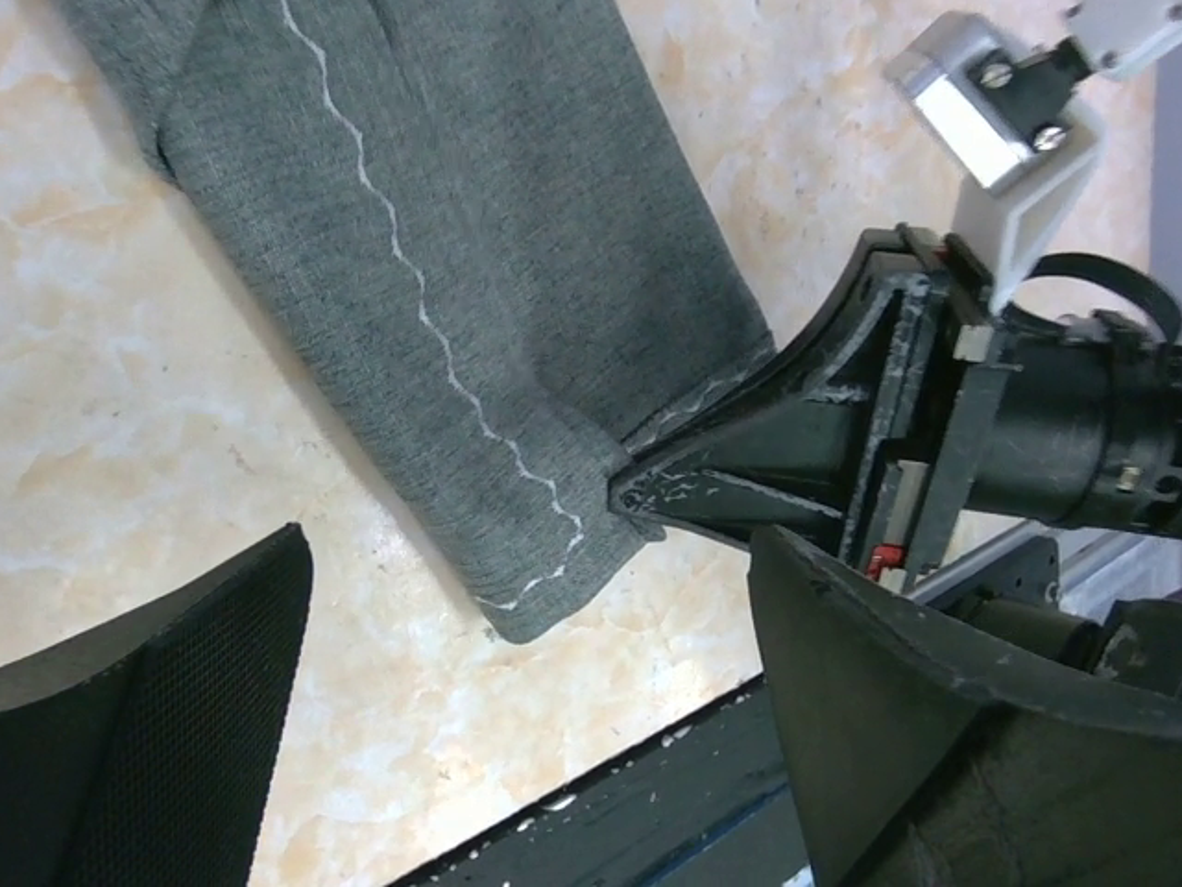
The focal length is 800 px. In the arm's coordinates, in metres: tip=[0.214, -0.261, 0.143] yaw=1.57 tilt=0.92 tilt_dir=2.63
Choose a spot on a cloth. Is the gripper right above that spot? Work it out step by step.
Cloth: at (416, 148)
Spot straight below the gripper: (313, 470)
Error right in the picture ≈ 0.033 m
Error up in the picture ≈ 0.104 m
Picture right, in the arm's axes = (cos(yaw), sin(yaw)) = (cos(1.57), sin(1.57)) = (0.001, 1.000)
Picture up, in the arm's axes = (-sin(yaw), cos(yaw)) = (-1.000, 0.001)
Move = error right × picture right + error up × picture up = 0.033 × (0.001, 1.000) + 0.104 × (-1.000, 0.001) = (-0.104, 0.033) m
Target = tip + move = (0.214, -0.261) + (-0.104, 0.033) = (0.110, -0.228) m
Length of the move = √((-0.104)² + 0.033²) = 0.109 m
Lined up (within 0.02 m)? 0.109 ≥ 0.02, so no
